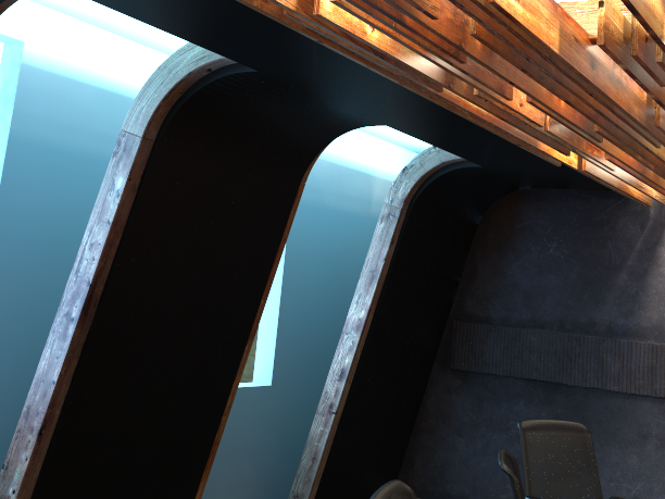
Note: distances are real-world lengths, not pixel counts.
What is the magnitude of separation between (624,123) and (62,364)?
3.36m

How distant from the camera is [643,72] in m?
4.07

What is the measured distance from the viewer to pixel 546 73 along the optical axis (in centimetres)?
410

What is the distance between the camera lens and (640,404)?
28.6 ft

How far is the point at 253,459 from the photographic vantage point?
8.62 meters

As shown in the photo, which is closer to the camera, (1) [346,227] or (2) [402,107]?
(2) [402,107]

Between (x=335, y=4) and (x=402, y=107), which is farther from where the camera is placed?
(x=402, y=107)

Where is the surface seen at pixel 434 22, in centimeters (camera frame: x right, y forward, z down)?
(39, 352, -85)

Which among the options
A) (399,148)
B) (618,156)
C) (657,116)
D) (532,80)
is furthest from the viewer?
(399,148)

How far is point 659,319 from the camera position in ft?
28.4

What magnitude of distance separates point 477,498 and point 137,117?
559 cm

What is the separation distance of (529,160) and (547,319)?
2.29 m

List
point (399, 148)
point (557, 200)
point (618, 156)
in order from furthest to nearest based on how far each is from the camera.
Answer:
point (399, 148) > point (557, 200) > point (618, 156)

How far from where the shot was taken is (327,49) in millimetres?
4475

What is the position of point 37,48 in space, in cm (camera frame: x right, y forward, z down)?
(-193, 611, -130)

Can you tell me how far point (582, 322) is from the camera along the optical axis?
900cm

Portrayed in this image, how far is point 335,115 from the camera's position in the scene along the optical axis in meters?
6.17

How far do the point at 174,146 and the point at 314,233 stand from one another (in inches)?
150

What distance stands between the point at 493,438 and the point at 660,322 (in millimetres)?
1898

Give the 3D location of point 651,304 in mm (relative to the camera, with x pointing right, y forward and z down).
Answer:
(2828, 8704, 472)

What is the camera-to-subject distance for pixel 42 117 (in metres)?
6.21

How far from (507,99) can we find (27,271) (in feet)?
11.0
